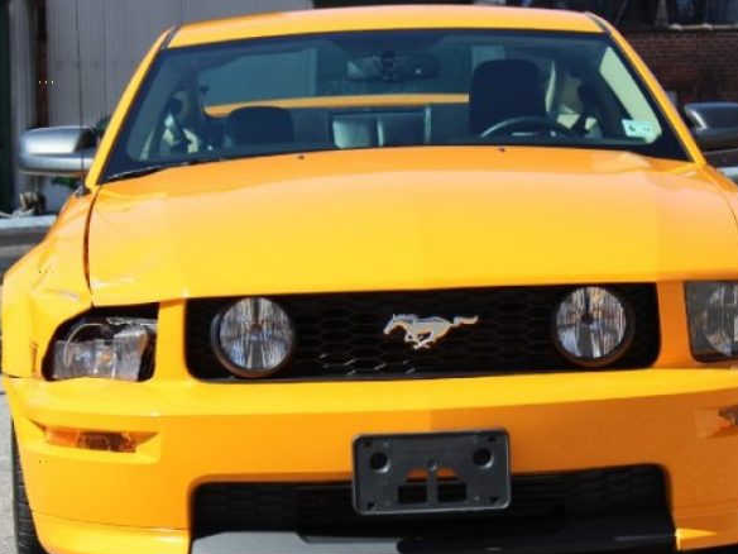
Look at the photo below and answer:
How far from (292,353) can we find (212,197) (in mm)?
742

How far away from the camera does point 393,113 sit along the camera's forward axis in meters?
6.41

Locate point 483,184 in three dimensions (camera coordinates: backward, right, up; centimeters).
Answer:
(-512, 30, 24)

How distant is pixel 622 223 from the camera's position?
479 centimetres

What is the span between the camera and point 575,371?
180 inches

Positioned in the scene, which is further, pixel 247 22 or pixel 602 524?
pixel 247 22

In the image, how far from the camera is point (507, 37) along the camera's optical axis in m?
6.45

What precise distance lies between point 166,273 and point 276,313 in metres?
0.29

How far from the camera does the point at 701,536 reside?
460 centimetres

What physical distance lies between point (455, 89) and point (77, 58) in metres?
26.2

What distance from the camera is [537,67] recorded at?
6180 millimetres

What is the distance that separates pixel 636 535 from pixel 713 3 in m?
40.1

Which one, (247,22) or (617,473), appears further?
(247,22)

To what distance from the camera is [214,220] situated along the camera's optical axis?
4.91 meters

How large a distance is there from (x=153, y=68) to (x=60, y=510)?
6.74 ft

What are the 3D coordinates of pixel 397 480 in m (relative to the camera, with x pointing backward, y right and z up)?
(-4.42, 0.06, -0.46)

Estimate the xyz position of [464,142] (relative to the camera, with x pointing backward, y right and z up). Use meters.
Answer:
(-5.87, 0.29, 0.40)

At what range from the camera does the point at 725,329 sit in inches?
184

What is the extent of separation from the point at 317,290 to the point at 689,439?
93 centimetres

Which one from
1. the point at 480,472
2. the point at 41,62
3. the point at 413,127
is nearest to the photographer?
the point at 480,472

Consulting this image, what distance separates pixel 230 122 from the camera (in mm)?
6085

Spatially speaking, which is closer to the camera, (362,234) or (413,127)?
(362,234)

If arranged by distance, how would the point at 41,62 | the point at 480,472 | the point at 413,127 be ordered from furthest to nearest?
1. the point at 41,62
2. the point at 413,127
3. the point at 480,472
